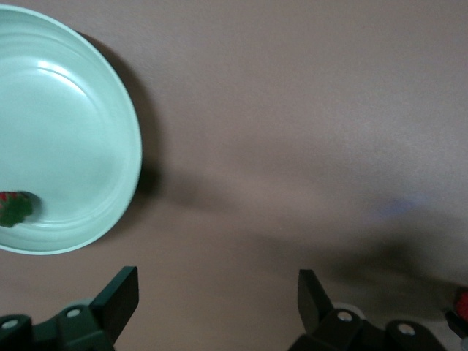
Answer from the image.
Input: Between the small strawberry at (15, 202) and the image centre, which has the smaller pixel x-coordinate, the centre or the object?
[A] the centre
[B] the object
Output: B
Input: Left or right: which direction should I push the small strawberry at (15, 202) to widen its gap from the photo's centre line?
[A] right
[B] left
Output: B
